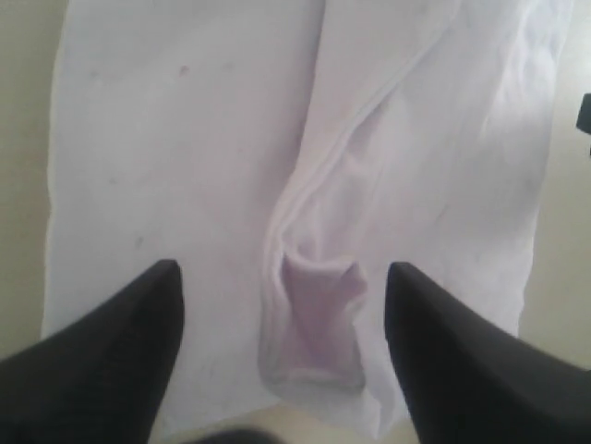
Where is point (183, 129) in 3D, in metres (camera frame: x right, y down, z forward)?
(-0.047, -0.031, 0.194)

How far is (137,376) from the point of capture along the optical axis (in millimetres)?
90

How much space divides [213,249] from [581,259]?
10.95 inches

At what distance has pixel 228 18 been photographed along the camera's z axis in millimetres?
197

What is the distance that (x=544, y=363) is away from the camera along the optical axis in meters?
0.07

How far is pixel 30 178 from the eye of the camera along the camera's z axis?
175 millimetres

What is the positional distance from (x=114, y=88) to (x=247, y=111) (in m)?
0.06

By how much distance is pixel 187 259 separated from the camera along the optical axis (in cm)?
20.2

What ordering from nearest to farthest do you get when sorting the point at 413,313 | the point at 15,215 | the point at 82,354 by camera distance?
1. the point at 82,354
2. the point at 413,313
3. the point at 15,215

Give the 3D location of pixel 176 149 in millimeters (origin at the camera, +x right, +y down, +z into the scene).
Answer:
(-50, -22, 194)

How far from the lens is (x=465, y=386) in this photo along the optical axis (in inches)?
2.96

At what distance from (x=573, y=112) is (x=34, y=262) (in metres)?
0.33

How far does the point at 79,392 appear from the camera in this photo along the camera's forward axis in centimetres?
6.5

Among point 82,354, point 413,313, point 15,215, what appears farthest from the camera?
point 15,215

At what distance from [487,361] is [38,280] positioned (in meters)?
0.17

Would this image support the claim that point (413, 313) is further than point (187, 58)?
No

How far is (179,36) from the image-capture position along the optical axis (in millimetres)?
190

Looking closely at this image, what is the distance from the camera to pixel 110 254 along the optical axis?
0.616 feet

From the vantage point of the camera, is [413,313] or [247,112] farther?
[247,112]

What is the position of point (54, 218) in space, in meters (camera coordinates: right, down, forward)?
(-0.094, 0.007, 0.179)

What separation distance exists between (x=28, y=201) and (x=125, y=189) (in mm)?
35

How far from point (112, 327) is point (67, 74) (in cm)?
12.8

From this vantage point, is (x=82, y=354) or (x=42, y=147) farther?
(x=42, y=147)
